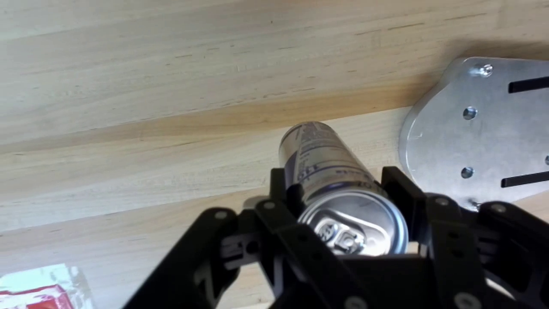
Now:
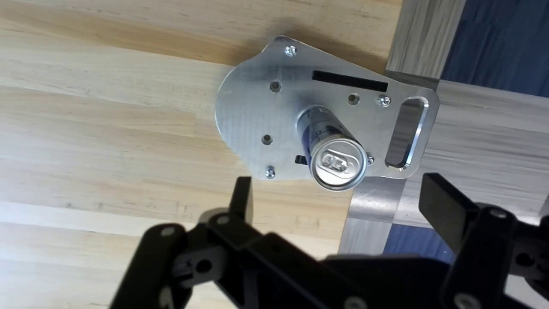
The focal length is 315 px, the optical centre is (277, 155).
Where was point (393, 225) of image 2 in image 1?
hidden
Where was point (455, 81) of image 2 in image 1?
hidden
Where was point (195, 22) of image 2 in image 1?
[365, 74]
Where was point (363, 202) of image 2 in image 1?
hidden
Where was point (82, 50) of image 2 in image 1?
[252, 142]
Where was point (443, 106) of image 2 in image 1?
hidden
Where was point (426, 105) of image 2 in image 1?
out of view
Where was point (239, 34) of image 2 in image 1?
[414, 71]
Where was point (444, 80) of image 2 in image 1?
hidden
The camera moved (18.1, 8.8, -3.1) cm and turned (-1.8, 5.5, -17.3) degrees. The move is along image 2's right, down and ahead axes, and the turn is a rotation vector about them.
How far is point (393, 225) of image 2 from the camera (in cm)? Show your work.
In image 1: hidden, so can't triangulate
Depth ≈ 134.9 cm
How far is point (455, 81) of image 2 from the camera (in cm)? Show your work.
In image 1: hidden, so can't triangulate
Depth ≈ 114.4 cm
